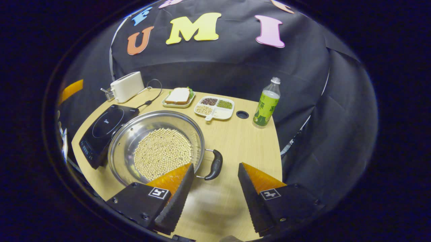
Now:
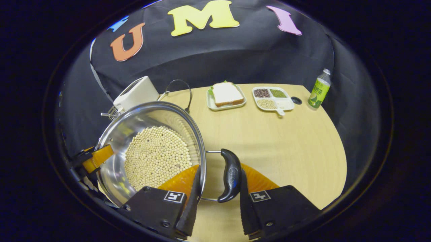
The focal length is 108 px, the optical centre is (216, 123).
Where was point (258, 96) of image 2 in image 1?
[203, 103]
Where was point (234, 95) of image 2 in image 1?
[181, 98]
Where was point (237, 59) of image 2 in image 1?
[208, 71]
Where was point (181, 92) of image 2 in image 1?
[157, 90]
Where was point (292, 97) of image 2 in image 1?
[240, 111]
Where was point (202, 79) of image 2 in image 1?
[178, 84]
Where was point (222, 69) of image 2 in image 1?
[194, 78]
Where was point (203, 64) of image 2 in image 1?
[181, 71]
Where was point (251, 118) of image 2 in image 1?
hidden
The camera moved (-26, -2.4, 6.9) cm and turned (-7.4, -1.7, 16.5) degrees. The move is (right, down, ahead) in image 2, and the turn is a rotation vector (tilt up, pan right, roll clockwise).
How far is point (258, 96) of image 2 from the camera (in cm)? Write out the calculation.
Same point in image 1: (203, 103)
Lens distortion: too large to triangulate
Depth by eye: about 41.0 cm
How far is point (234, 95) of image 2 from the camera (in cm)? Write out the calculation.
Same point in image 1: (181, 98)
Lens distortion: too large to triangulate
Depth by eye: about 39.7 cm
